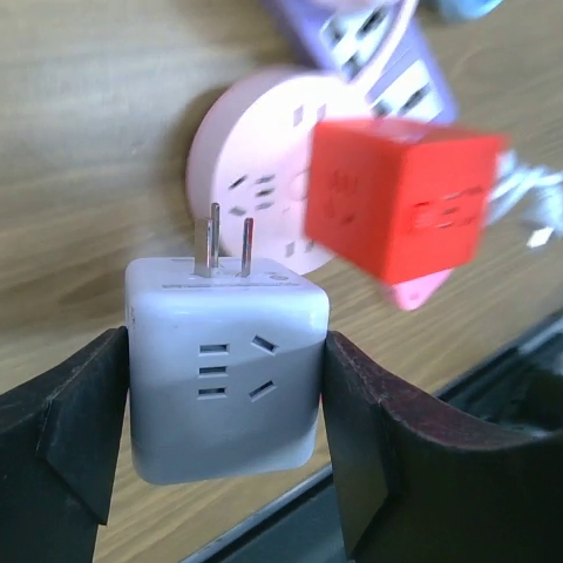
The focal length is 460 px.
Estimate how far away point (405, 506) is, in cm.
7.2
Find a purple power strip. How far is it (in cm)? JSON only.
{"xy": [412, 88], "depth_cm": 24.8}
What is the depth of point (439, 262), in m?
0.20
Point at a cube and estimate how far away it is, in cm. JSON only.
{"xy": [399, 190], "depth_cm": 17.2}
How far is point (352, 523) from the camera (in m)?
0.11
